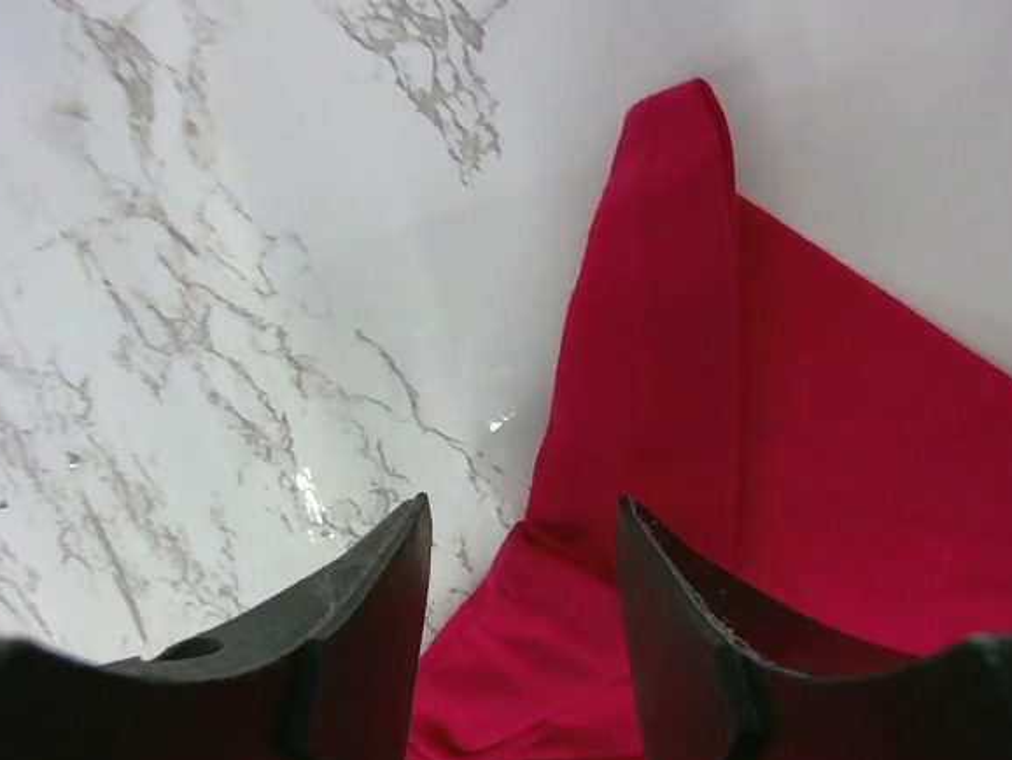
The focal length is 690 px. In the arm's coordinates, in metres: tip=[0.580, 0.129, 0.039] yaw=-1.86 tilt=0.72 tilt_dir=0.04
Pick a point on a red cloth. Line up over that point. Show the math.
Red cloth: at (818, 438)
Going straight down, the gripper lands at: (539, 495)
Gap right in the image ~ 0.062 m
Gap up in the image ~ 0.017 m
Image right, in the arm's axes = (cos(yaw), sin(yaw)) = (cos(-1.86), sin(-1.86)) = (-0.285, -0.958)
Image up, in the arm's axes = (-sin(yaw), cos(yaw)) = (0.958, -0.285)
Move = gap right * image right + gap up * image up = 0.062 * (-0.285, -0.958) + 0.017 * (0.958, -0.285) = (-0.001, -0.064) m
Target = tip + move = (0.580, 0.129) + (-0.001, -0.064) = (0.579, 0.065) m
Length of the move = sqrt((-0.001)**2 + (-0.064)**2) = 0.064 m
Lined up already (within 0.02 m)? 0.064 >= 0.02, so no
